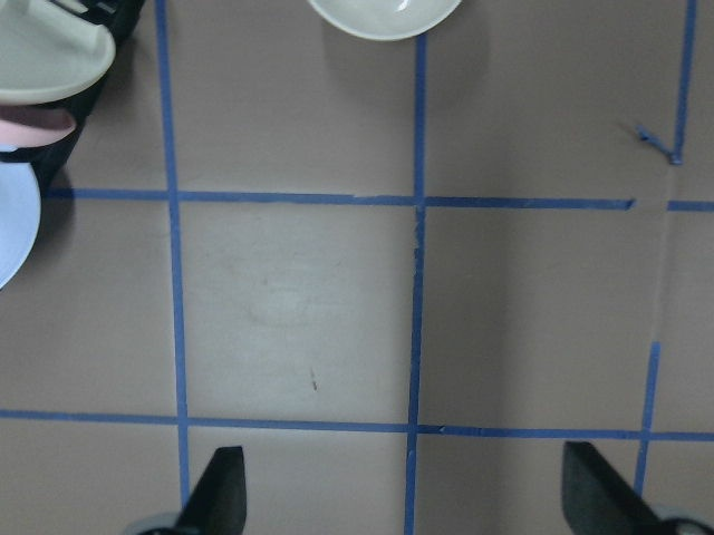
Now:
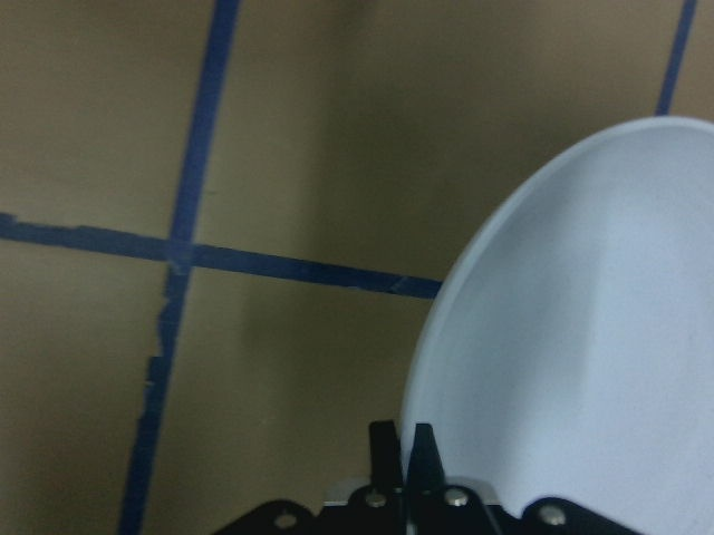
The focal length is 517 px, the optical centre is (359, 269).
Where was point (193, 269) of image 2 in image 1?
[426, 207]
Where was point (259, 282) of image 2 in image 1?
[455, 210]
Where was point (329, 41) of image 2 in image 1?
[474, 90]
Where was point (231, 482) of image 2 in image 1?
[453, 306]
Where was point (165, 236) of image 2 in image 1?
[412, 195]
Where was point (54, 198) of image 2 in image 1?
[367, 185]
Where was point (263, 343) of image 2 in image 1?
[460, 239]
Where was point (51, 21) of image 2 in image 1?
[359, 114]
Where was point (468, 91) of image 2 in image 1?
[552, 95]
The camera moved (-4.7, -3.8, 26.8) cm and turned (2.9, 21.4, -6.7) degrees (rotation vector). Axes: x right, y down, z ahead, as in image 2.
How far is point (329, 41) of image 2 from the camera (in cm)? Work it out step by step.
Same point in image 1: (474, 90)
Lens distortion: small
Without the rotation = (474, 90) rotated by (-2.9, -21.4, 6.7) degrees = (297, 125)
Disparity in y = 125 − 41 = 84 px
Pixels from centre = 125 − 269 = -144 px
Depth = (focal length × move down − pixels from centre × move ahead) ÷ disparity = (517 × (-3.8) − (-144) × 26.8) ÷ 84 = (-1964.6 − (-3859.2)) ÷ 84 = 1894.6 ÷ 84 = 22.6 cm
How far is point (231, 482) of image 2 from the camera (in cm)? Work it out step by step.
Same point in image 1: (453, 306)
Lens distortion: small
Without the rotation = (453, 306) rotated by (-2.9, -21.4, 6.7) degrees = (251, 332)
Disparity in y = 332 − 482 = -150 px
Pixels from centre = 332 − 269 = 63 px
Depth = (focal length × move down − pixels from centre × move ahead) ÷ disparity = (517 × (-3.8) − 63 × 26.8) ÷ (-150) = (-1964.6 − 1688.4) ÷ (-150) = -3653 ÷ (-150) = 24.4 cm
